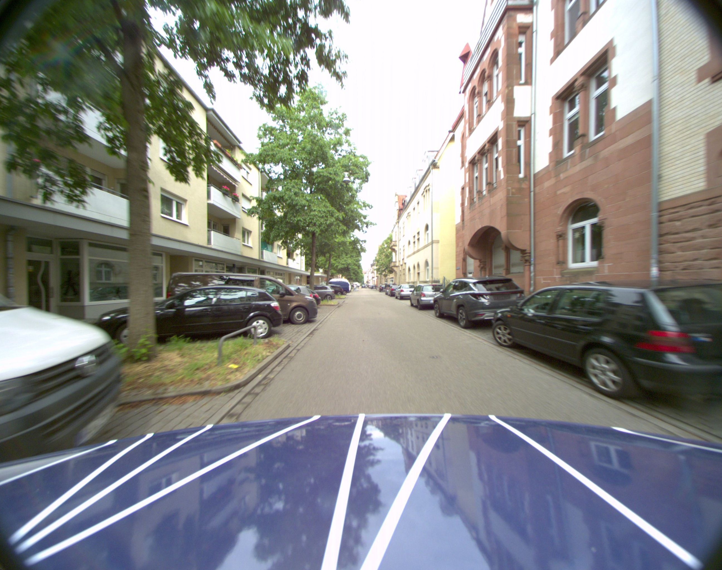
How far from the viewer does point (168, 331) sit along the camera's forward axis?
231 inches

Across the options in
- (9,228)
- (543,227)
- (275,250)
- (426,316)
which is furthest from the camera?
(275,250)

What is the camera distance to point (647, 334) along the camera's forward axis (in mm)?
2856

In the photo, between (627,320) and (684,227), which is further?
(684,227)

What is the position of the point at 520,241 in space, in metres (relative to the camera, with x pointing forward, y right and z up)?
(9.70, 6.05, 1.78)

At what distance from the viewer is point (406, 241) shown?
36.7 m

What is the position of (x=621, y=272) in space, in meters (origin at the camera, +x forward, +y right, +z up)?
(6.46, 6.59, 0.38)

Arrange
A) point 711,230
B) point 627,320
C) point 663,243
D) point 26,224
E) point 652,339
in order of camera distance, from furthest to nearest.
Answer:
point 26,224 → point 663,243 → point 711,230 → point 627,320 → point 652,339

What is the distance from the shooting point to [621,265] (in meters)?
6.43

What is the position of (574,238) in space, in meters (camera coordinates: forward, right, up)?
(8.25, 6.90, 1.62)

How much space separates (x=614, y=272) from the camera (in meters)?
6.63

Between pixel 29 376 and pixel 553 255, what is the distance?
37.4 feet

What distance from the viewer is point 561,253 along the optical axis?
843 centimetres

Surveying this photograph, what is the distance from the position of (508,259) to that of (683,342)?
9.95 meters

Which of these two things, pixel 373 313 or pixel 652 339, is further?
pixel 373 313

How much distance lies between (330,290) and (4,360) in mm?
19972

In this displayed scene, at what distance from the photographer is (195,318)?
6.13 meters

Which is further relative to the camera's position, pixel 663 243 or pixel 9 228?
pixel 9 228

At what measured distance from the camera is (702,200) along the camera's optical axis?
16.0 feet

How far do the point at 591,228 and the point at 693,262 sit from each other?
9.47 feet

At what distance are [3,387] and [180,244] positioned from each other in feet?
39.0

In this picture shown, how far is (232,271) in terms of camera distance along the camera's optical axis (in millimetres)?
19441

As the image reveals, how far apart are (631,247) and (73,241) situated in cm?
1647
